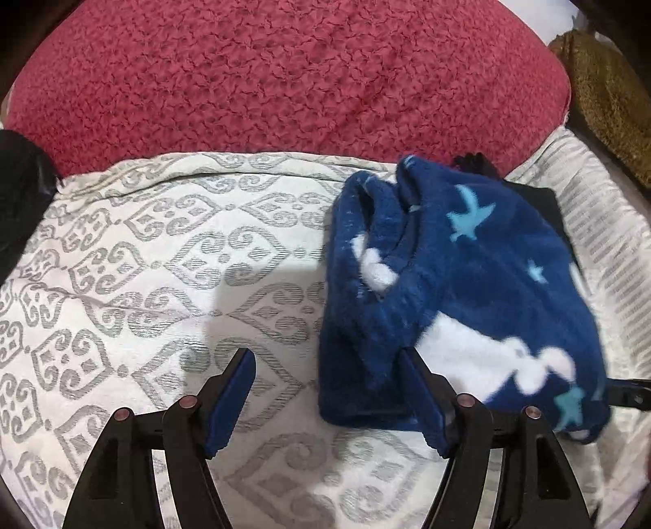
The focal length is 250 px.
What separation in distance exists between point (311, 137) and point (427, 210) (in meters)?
0.247

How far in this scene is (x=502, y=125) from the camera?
311mm

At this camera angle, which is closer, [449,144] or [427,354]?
[427,354]

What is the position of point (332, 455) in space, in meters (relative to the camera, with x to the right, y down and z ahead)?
(0.004, 0.098, 0.119)

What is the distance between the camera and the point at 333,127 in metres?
0.299

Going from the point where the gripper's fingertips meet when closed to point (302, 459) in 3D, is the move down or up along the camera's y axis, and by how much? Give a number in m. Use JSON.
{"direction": "down", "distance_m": 0.063}

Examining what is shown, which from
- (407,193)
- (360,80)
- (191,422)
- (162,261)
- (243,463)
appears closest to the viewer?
(191,422)

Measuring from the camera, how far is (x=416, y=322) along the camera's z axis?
115mm

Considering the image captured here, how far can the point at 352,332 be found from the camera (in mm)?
126

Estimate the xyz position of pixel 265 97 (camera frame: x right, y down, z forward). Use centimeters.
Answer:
(-7.9, -24.3, 25.5)

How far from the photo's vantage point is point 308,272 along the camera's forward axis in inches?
8.38

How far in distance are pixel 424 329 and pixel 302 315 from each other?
0.312 ft

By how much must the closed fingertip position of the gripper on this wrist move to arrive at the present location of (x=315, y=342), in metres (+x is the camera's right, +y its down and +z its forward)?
(-0.007, 0.005, 0.040)

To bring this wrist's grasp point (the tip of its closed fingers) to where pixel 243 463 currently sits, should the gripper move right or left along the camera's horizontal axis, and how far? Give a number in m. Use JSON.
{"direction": "left", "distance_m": 0.046}

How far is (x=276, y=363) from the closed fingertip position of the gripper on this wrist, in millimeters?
43

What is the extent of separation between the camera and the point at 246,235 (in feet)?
0.732

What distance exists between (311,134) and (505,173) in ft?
1.359

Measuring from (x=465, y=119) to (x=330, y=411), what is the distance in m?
0.448

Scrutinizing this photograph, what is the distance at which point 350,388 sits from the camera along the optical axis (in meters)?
0.125

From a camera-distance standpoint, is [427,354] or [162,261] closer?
[427,354]

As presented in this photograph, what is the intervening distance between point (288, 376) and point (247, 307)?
6.3 centimetres

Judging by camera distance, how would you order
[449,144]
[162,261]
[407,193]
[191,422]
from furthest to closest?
[449,144], [162,261], [407,193], [191,422]

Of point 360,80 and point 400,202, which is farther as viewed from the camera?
point 360,80

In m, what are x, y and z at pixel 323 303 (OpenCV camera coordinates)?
(-0.002, 0.015, 0.196)

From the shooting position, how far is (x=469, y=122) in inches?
12.14

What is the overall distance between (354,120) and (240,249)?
24.3 cm

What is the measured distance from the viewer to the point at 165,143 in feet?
0.868
